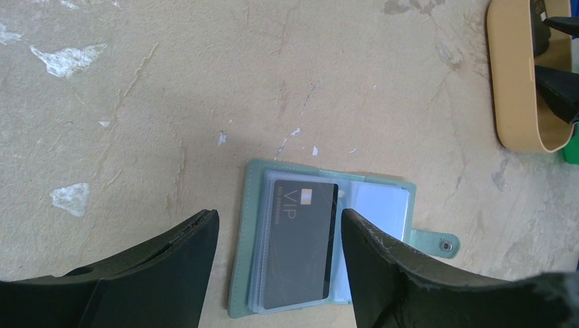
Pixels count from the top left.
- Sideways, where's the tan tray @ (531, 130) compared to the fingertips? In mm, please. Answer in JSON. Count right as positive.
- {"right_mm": 260}
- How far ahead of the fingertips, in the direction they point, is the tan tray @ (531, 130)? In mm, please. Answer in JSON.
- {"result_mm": 155}
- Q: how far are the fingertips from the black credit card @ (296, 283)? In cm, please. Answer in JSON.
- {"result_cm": 7.8}
